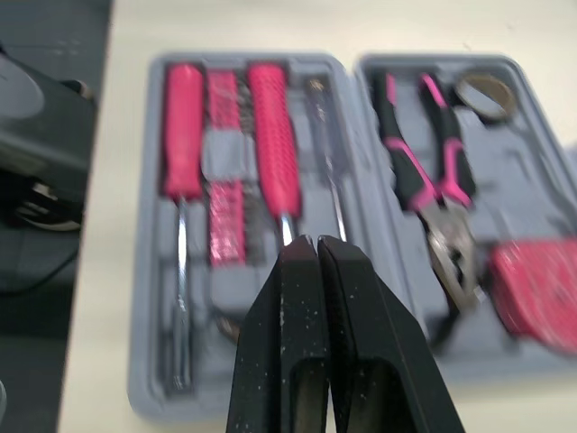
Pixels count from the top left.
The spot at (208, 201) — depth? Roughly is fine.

Depth: 179 millimetres.

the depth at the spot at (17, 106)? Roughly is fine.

Around 284 millimetres.

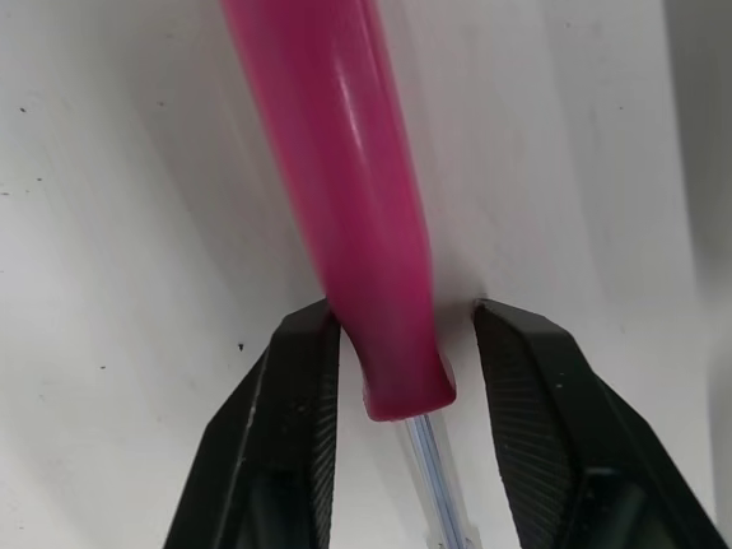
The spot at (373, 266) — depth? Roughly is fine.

Depth: 77 millimetres.

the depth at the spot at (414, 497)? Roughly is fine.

Around 114 millimetres.

